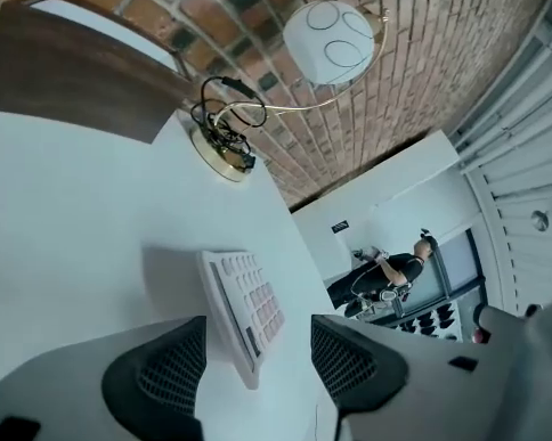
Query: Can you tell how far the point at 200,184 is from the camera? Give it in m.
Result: 0.242
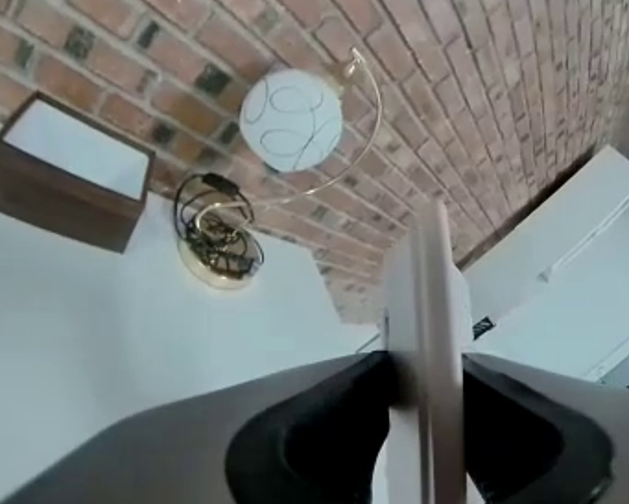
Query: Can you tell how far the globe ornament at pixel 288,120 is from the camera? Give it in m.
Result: 0.311
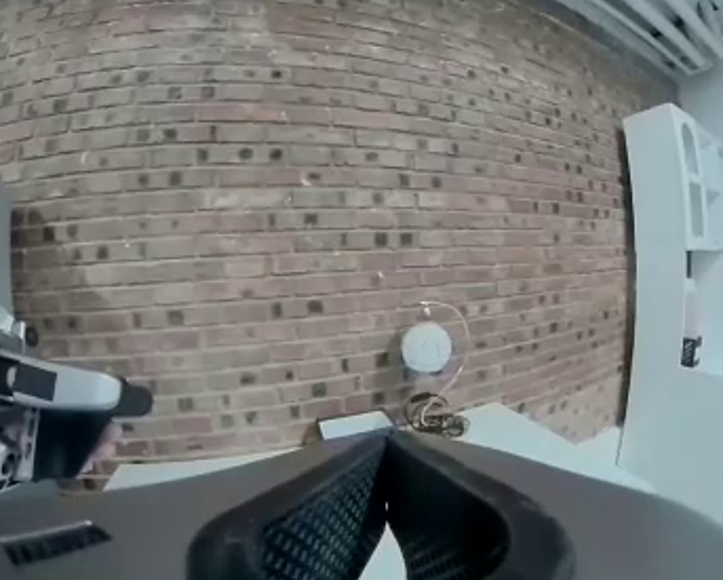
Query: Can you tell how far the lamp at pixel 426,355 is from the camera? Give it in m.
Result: 0.789
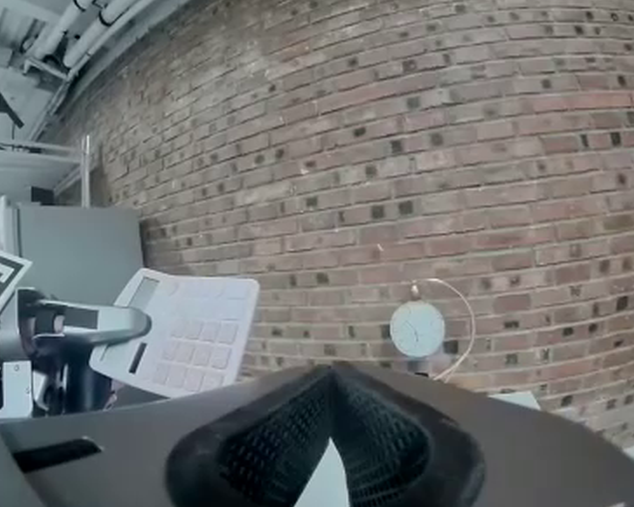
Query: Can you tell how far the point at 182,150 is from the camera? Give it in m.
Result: 0.993
